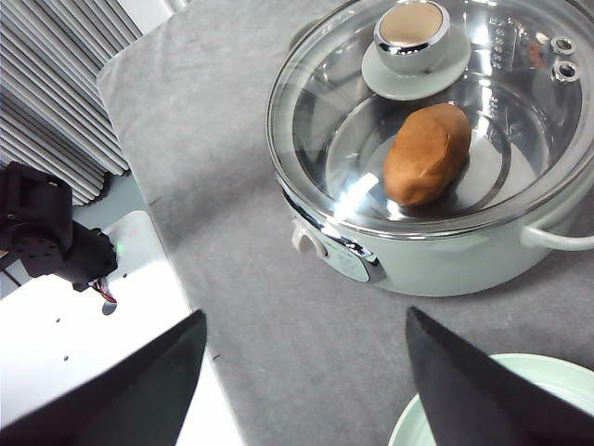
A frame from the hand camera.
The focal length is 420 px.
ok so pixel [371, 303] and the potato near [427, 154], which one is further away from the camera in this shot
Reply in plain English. Of pixel [371, 303] and the potato near [427, 154], the more distant from the viewpoint is pixel [371, 303].
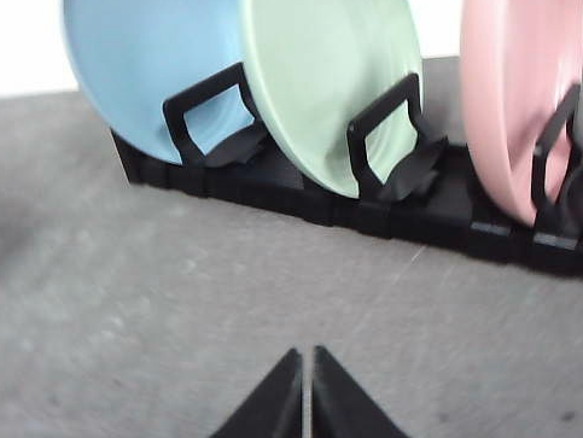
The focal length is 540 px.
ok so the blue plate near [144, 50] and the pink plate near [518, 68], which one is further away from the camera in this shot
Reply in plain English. Of the blue plate near [144, 50] and the pink plate near [518, 68], the more distant from the viewpoint is the blue plate.
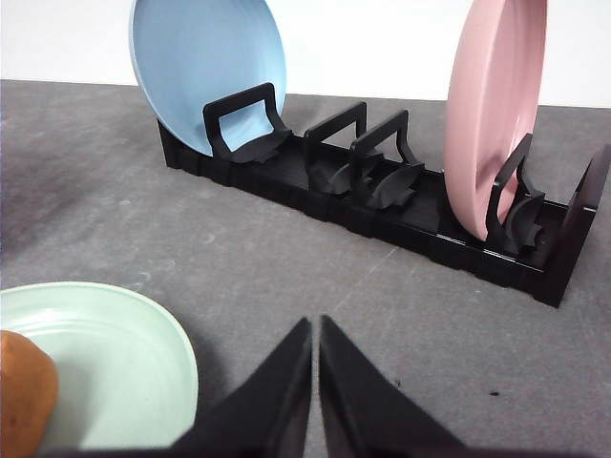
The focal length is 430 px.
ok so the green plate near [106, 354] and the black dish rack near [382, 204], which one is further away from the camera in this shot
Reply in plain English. Of the green plate near [106, 354] and the black dish rack near [382, 204], the more distant from the viewpoint is the black dish rack.
